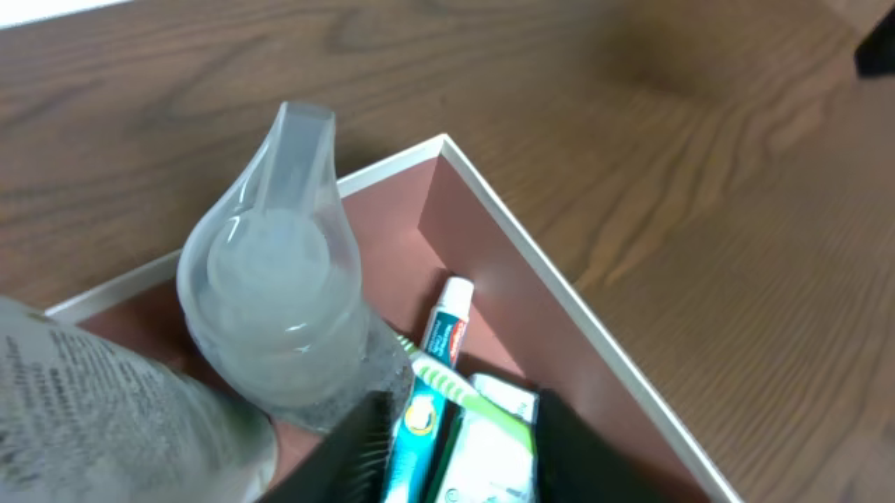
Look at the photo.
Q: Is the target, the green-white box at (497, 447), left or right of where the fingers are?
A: Right
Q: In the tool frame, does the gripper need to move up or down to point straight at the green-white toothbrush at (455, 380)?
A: Down
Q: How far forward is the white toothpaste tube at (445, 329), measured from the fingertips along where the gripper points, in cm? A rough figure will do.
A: 13 cm
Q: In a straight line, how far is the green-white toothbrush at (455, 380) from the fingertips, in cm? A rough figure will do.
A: 13 cm
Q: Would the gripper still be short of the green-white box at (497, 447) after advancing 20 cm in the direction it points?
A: No
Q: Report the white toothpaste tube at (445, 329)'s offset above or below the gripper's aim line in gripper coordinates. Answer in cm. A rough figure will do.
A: Down 7 cm
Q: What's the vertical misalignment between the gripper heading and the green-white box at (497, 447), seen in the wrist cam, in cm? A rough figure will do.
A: Down 10 cm
